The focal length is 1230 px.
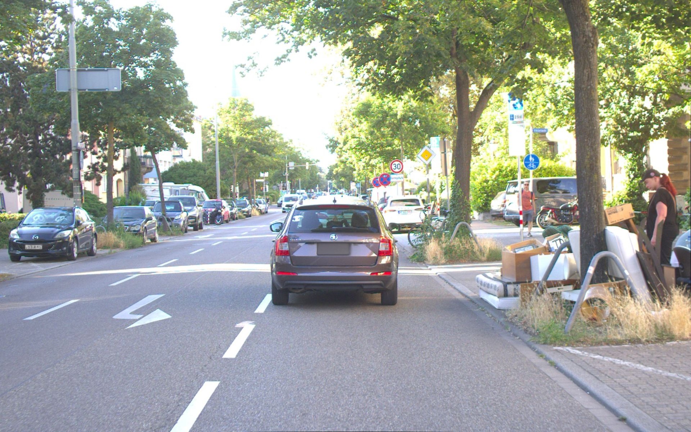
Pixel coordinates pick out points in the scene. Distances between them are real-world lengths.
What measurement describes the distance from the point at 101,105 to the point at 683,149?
2215cm

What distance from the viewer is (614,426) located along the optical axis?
824 cm

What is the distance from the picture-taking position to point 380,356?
38.8 ft

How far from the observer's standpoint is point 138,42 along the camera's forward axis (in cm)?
4276

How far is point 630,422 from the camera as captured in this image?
27.6 feet

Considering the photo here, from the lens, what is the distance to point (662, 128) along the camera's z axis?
1755 inches

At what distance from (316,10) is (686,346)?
19.9 meters

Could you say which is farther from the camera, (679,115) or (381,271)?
(679,115)

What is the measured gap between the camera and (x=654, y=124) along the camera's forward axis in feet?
145

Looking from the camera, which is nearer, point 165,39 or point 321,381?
point 321,381

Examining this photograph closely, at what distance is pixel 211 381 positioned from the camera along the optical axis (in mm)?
10283

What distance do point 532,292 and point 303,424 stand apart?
24.1ft

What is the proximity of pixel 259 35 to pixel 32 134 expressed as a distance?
25928 mm

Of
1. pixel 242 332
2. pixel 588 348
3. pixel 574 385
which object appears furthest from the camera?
pixel 242 332

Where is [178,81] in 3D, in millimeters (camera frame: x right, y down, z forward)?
(-5474, -4300, 41027)

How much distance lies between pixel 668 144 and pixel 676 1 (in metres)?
35.3

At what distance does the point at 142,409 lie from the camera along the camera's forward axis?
29.0ft

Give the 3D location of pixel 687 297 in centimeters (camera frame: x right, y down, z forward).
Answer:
(341, 84, 1220)

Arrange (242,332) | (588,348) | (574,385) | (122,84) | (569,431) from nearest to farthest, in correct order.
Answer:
(569,431) < (574,385) < (588,348) < (242,332) < (122,84)

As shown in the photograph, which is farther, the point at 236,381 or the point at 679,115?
the point at 679,115

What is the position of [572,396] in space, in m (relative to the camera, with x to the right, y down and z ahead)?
(1.77, 1.41, 9.51)

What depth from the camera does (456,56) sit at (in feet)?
87.1

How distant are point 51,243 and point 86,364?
22.2m
